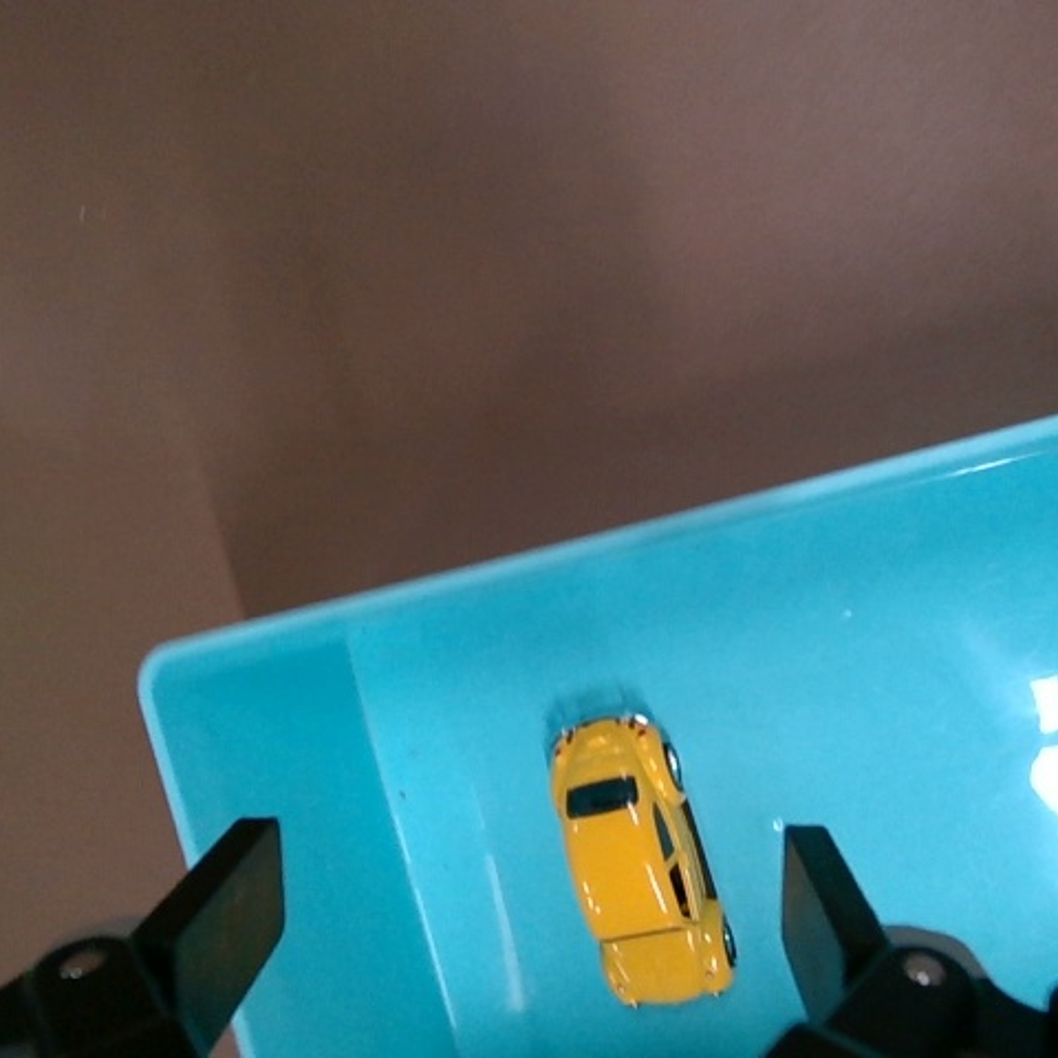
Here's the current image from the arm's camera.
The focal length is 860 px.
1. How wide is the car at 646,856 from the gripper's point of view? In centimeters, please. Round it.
Something like 5 cm.
